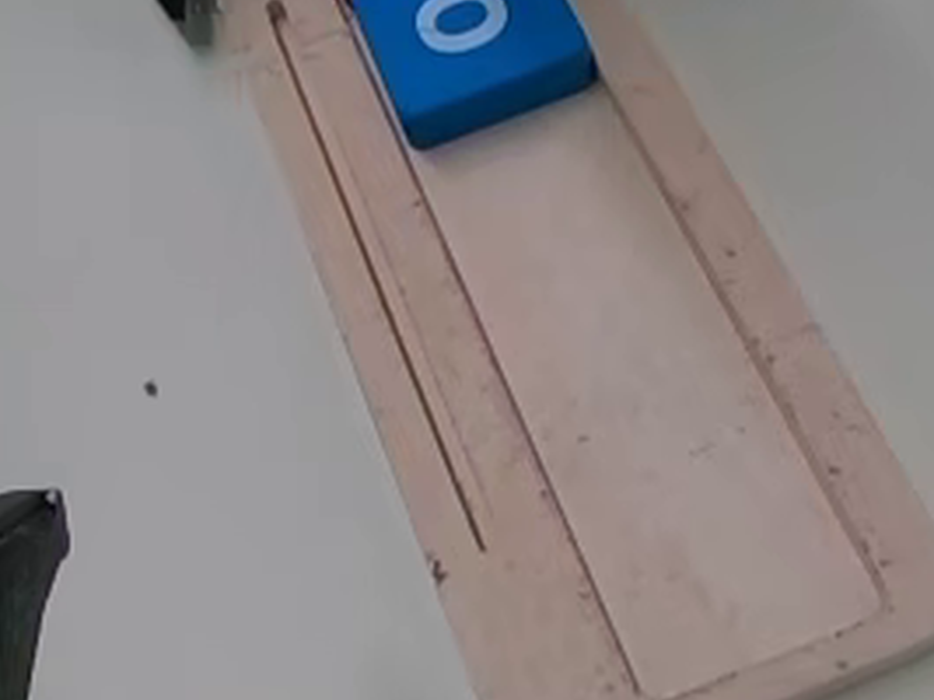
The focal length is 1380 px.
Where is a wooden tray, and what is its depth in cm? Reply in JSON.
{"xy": [676, 537], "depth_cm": 17.6}
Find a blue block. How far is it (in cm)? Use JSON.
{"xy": [473, 36], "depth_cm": 21.4}
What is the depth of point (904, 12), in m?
0.21
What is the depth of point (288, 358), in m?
0.21
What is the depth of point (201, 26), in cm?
24.0
